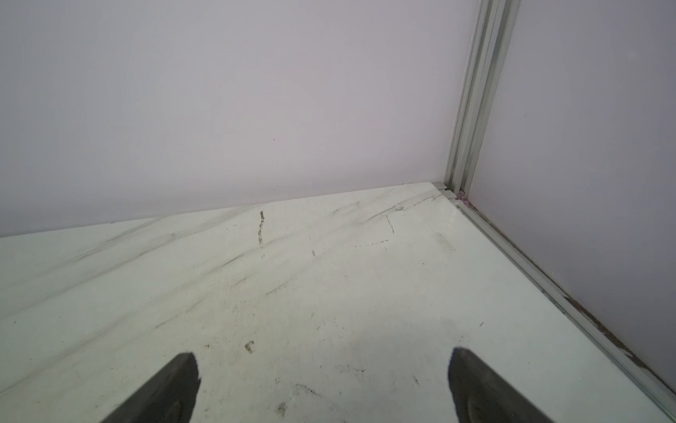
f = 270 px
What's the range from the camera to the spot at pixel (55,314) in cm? In camera coordinates, the spot at pixel (55,314) has a depth of 25 centimeters.
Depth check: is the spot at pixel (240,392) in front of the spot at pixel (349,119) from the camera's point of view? Yes
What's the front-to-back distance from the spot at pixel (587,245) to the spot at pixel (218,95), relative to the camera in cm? How much farther the spot at pixel (218,95) is than the spot at pixel (587,245) from the camera: 5 centimeters.
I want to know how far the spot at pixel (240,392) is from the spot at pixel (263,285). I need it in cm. Measured point to point, the spot at pixel (240,392) and the spot at pixel (263,285) are 10 centimeters apart.
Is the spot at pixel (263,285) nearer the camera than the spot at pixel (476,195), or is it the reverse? Of the spot at pixel (263,285) and the spot at pixel (476,195), the one in front from the camera's view is the spot at pixel (263,285).
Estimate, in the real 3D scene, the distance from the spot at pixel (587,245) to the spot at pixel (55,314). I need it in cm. The estimated distance from the spot at pixel (55,314) to the spot at pixel (587,245) is 54 centimeters.
